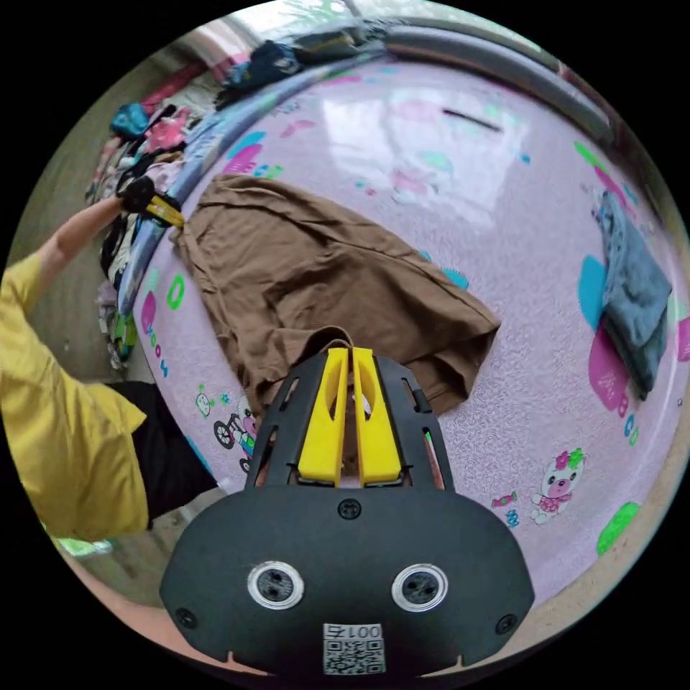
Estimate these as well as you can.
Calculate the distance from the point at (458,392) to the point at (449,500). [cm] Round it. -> They're about 23 centimeters apart.
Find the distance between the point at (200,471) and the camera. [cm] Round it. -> 39 centimeters or so.
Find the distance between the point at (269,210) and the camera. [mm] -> 338 millimeters or so.
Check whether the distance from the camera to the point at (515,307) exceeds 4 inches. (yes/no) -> yes
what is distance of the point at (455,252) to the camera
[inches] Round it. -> Approximately 10 inches.
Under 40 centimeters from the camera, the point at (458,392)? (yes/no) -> yes
